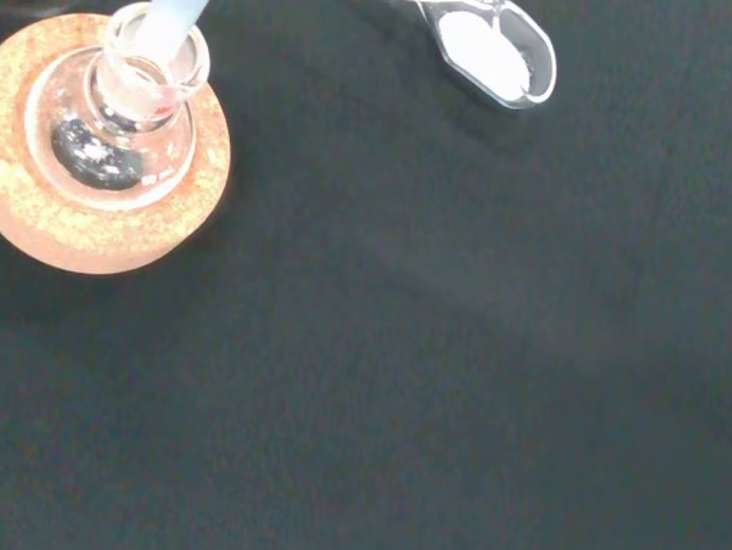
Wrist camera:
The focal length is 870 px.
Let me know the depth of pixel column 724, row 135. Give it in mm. 457
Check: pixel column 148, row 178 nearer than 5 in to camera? Nope
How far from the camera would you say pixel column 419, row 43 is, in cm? 37.8
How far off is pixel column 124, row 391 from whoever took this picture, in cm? 29.5
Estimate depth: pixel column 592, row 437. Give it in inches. 15.0
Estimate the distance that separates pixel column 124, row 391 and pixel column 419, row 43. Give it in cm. 19.1
